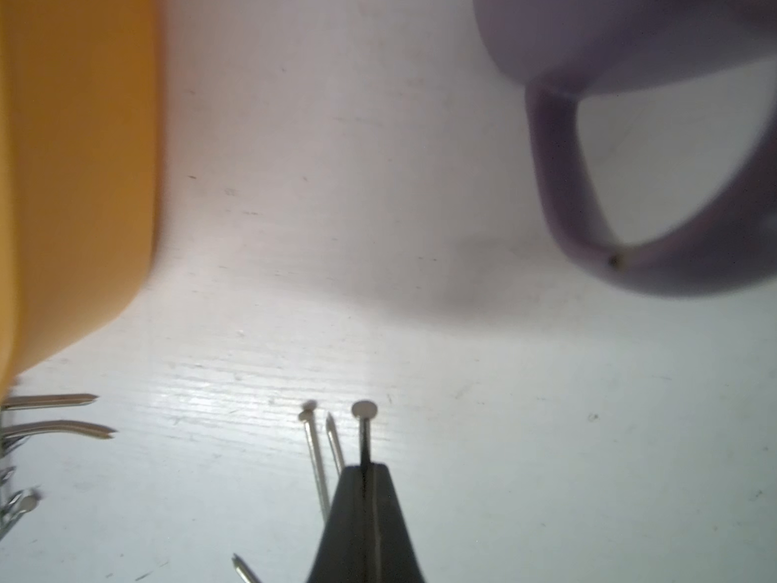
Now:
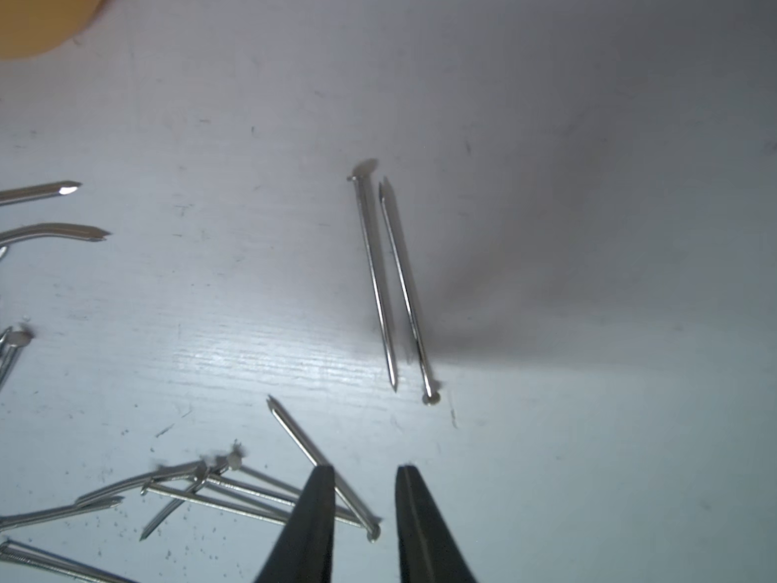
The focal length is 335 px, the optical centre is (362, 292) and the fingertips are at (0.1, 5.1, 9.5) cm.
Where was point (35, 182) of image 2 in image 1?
[61, 392]
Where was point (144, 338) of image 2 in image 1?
[135, 505]
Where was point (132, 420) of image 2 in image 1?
[117, 566]
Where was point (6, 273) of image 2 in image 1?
[25, 452]
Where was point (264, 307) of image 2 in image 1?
[235, 490]
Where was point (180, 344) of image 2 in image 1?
[164, 511]
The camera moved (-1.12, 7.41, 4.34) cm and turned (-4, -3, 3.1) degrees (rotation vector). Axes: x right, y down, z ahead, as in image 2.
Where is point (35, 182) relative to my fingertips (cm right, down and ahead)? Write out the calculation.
Same point in image 1: (61, 392)
Lens distortion: small
Without the rotation = (61, 392) rotated by (4, 3, -3.1) degrees = (101, 378)
Parallax in y = 378 − 182 = 196 px
Pixels from centre = 378 − 292 = 86 px
Depth = (focal length × move down − pixels from centre × move ahead) / parallax = (335 × 7.41 − 86 × 4.34) / 196 = (2482.35 − 373.24) / 196 = 2109.11 / 196 = 10.8 cm
Right of the camera ≈ -10.6 cm
Down from the camera ≈ -3.3 cm
Offset = (right, down, depth) − fingertips = (-10.6, -3.3, 10.8) − (0.1, 5.1, 9.5) = (-10.7, -8.4, 1.3) cm
Is that point where the fingertips would close? no
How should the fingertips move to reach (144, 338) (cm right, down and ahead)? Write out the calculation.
Same point in image 1: (135, 505)
Lens distortion: small, but non-square pixels can throw off triangulation
Estimated depth ≈ 13.1 cm
Right of the camera = (x − centre x) × depth / focal length = (144 − 362) × 13.1 / 335 = -8.5 cm
Down from the camera = (y − centre y) × depth / focal length = (338 − 292) × 13.1 / 335 = 1.8 cm
Offset = (right, down, depth) − fingertips = (-8.5, 1.8, 13.1) − (0.1, 5.1, 9.5) = (-8.6, -3.3, 3.6) cm
Is that point where the fingertips would close? no
